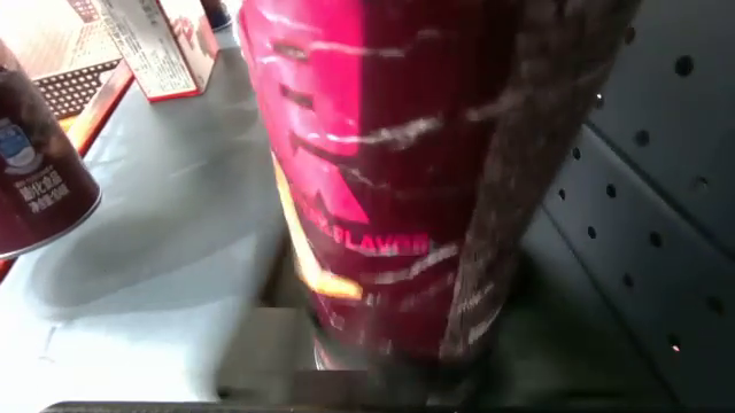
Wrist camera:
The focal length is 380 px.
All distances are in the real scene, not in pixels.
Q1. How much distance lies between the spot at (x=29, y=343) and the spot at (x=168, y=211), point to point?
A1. 0.092m

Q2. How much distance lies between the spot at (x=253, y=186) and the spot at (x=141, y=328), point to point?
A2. 0.103m

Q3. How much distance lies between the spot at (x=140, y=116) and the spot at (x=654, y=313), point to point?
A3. 0.369m

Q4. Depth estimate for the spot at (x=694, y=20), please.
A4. 0.114m

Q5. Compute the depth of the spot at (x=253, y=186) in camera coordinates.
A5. 0.245m

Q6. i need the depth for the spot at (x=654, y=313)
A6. 0.144m

